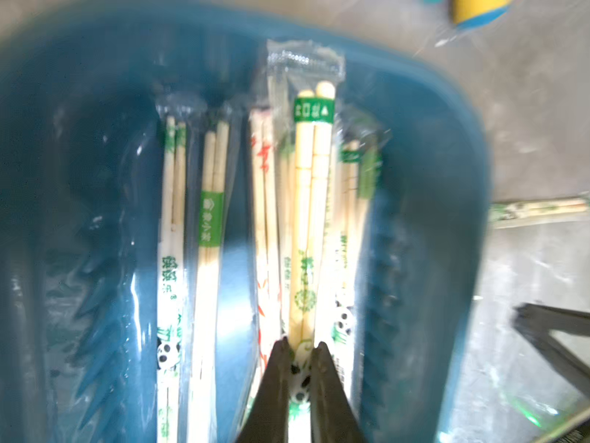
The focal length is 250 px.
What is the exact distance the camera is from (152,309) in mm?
128

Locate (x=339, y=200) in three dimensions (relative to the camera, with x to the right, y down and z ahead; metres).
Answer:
(0.024, -0.011, 0.132)

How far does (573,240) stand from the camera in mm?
217

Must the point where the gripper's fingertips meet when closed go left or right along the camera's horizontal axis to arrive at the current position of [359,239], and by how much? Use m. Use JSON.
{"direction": "right", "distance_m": 0.036}

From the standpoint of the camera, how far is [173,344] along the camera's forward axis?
5.05 inches

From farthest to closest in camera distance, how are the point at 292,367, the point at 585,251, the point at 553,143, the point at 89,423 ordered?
the point at 585,251, the point at 553,143, the point at 89,423, the point at 292,367

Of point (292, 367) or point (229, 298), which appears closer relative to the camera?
point (292, 367)

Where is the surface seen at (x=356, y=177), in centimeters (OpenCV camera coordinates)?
(3.2, -2.2, 13.1)

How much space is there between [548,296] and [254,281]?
26.5 centimetres

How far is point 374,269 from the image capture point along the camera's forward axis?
0.490ft

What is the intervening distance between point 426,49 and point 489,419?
0.303 m

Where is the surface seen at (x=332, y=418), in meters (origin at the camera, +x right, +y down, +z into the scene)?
(0.009, 0.045, 0.062)

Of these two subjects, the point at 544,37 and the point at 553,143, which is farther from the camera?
the point at 553,143

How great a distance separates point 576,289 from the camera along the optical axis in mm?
232

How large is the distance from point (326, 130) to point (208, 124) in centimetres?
6.7

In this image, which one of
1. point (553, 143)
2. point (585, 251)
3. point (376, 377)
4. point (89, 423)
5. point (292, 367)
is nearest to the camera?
point (292, 367)

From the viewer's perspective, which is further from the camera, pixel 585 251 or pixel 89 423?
pixel 585 251

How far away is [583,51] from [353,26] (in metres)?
0.189

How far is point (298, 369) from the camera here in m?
0.086

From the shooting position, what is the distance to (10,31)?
89 millimetres

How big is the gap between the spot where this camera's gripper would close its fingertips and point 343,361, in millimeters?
67

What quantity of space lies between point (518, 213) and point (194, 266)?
0.753 feet

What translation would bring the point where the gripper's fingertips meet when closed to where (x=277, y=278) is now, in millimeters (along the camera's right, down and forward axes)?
(-9, -20, 36)

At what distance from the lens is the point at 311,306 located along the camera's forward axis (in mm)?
86

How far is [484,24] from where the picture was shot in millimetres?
142

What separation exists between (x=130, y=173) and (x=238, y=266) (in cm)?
6.7

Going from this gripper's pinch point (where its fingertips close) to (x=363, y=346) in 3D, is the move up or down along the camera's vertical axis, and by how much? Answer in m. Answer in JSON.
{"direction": "down", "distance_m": 0.025}
